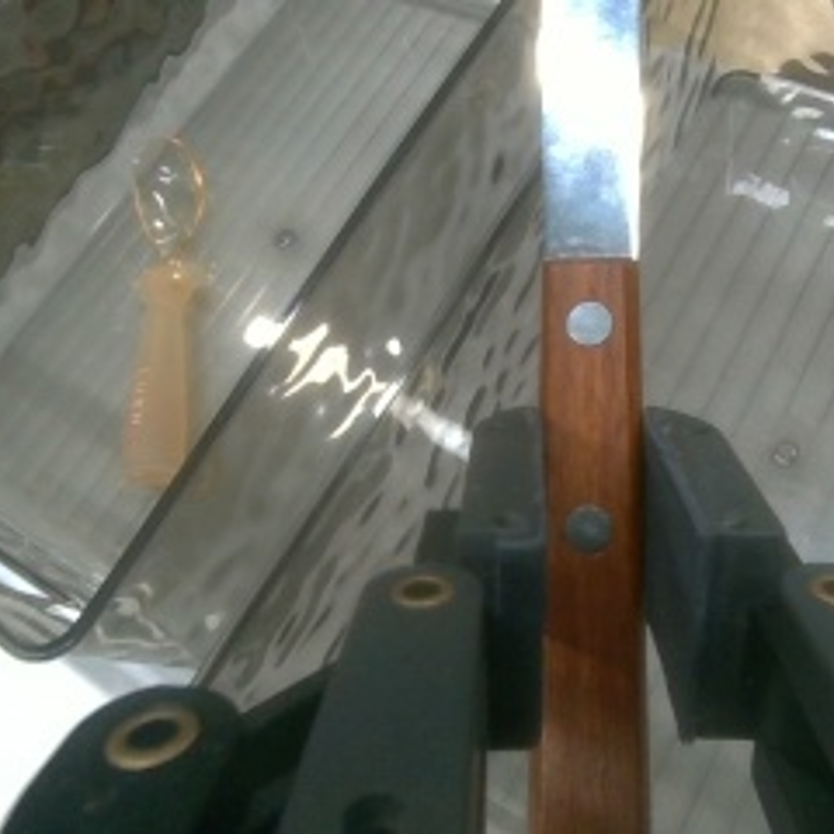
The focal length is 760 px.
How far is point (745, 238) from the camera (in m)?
0.241
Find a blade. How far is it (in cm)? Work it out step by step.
Location: (589, 46)
Edges: (543, 128), (641, 128)
Apparent size = 641 - 543 = 98 px
True size ≈ 1.1 cm
Depth = focal length · true size / apparent size = 760 · 1.1 / 98 = 8.5 cm
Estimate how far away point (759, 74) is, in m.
0.263
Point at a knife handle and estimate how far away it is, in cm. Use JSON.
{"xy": [589, 766], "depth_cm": 8.2}
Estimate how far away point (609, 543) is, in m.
0.085
